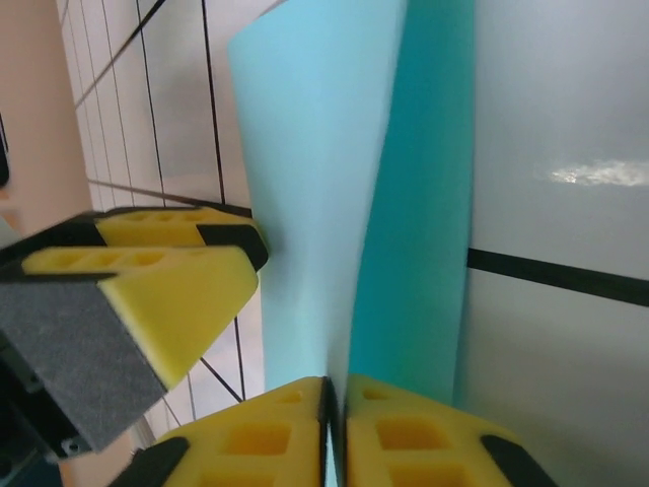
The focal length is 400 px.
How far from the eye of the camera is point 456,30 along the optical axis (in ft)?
0.235

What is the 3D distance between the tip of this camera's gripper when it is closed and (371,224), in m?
0.041

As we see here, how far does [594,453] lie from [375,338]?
0.157 ft

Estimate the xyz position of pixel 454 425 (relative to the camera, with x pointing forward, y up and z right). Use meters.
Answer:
(0.066, -0.029, 0.022)

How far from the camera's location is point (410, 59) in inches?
3.13

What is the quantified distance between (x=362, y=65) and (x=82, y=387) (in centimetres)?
11.1

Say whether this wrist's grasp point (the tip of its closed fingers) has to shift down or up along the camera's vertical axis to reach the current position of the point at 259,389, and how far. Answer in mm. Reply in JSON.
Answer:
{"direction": "down", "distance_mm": 30}

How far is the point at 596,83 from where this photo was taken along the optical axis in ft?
0.188

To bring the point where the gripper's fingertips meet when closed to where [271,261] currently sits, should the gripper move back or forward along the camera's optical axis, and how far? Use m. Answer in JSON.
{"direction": "forward", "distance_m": 0.055}

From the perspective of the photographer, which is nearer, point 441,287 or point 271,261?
point 441,287

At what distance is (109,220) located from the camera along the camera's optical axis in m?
0.149

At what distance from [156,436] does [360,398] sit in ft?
1.629

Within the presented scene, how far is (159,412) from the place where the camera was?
42.2 cm

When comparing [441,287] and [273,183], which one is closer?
[441,287]

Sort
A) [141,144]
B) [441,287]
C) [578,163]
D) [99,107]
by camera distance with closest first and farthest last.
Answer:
[578,163] < [441,287] < [141,144] < [99,107]

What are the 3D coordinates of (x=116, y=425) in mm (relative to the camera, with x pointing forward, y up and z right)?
(113, -50, -59)

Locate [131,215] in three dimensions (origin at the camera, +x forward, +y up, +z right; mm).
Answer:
(156, 13, -76)

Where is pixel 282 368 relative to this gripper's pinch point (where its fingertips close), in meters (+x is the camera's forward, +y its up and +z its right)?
(0.063, -0.013, -0.018)

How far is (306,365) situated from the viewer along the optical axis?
140mm

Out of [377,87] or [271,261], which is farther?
[271,261]

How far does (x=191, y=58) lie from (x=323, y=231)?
119mm

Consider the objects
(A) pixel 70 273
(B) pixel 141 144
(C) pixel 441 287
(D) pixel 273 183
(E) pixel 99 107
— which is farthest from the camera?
(E) pixel 99 107

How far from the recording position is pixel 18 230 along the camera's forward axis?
1.885 ft

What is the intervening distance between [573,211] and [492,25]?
1.35 inches

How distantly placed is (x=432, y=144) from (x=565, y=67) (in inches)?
1.01

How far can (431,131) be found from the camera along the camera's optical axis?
80mm

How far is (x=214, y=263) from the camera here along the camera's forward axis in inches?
4.58
